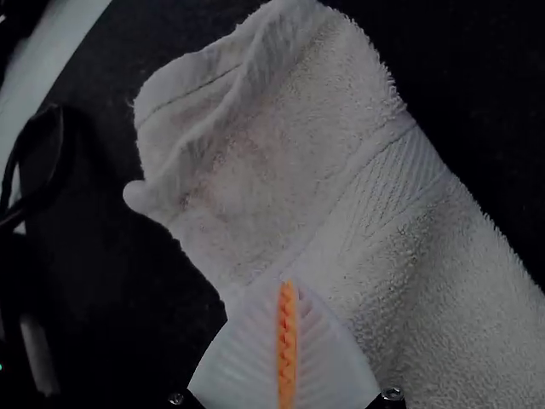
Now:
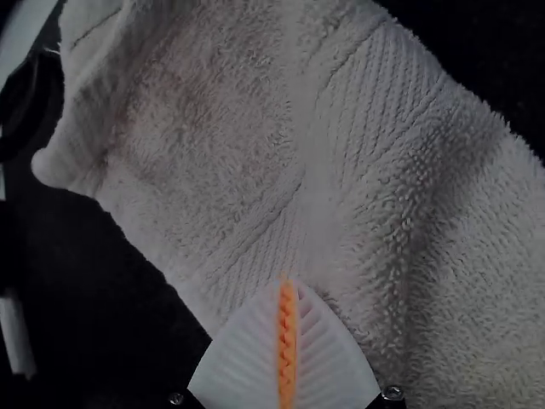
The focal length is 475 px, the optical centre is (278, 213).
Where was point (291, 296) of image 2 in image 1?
moved
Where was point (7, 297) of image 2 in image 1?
[30, 322]
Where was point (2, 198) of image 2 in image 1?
[21, 230]
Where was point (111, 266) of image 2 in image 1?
[144, 297]
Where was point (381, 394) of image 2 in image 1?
on the gripper
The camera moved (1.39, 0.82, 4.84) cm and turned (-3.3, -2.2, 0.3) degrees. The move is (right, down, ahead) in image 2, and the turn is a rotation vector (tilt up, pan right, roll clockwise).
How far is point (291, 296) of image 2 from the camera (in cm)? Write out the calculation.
Same point in image 1: it moved, so can't triangulate
Estimated depth ~ 12.1 cm
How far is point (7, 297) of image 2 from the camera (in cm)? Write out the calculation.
Same point in image 1: (30, 322)
Lens distortion: too large to triangulate
Estimated depth ~ 29.9 cm
